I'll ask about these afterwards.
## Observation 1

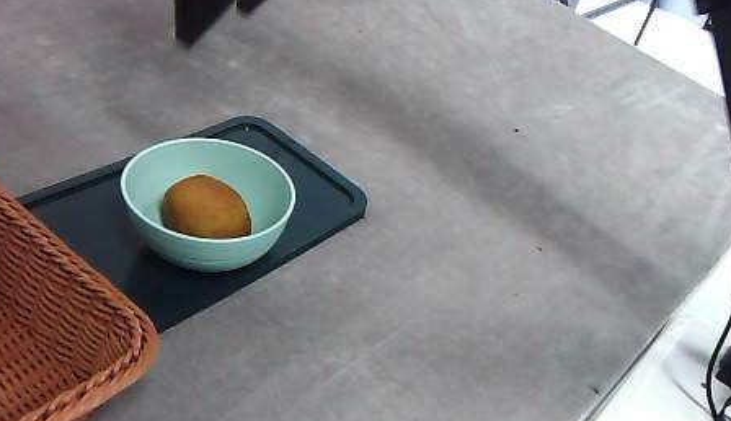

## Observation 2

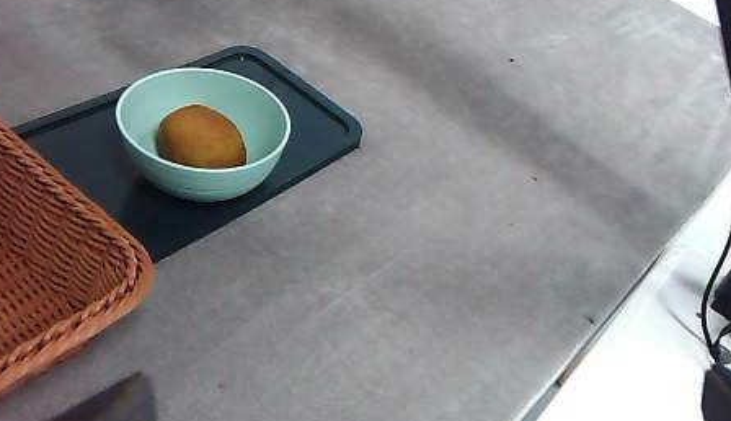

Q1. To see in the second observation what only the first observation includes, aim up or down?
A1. Up.

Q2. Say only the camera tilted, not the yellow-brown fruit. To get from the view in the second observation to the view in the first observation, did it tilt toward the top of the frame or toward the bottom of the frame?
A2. Toward the top of the frame.

